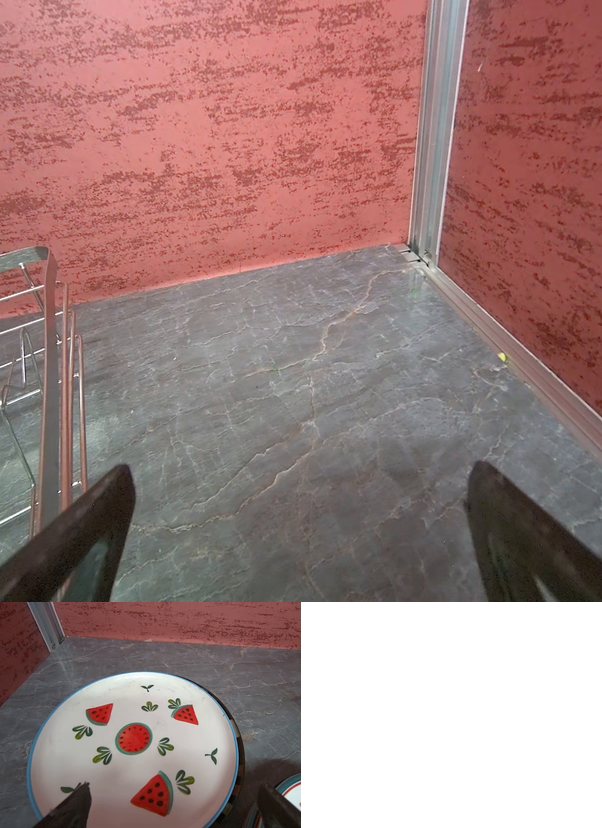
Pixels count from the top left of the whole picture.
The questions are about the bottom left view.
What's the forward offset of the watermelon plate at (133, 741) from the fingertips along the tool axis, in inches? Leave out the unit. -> 3.3
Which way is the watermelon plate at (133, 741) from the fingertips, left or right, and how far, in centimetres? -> left by 4.2
